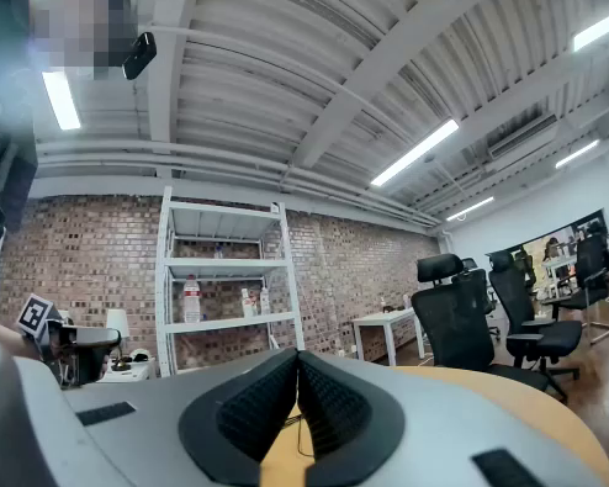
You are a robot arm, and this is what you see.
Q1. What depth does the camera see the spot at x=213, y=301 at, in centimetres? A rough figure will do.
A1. Maybe 160cm.

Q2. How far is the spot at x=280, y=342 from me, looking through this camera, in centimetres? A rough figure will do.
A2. Roughly 176cm.

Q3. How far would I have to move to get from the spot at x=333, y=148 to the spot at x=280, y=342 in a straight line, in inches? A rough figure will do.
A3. Roughly 95in.

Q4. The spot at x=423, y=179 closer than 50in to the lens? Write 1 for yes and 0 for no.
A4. 0

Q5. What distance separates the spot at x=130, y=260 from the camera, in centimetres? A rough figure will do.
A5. Close to 135cm.

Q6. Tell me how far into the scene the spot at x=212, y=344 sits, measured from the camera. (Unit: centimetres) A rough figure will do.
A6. 143cm or so.

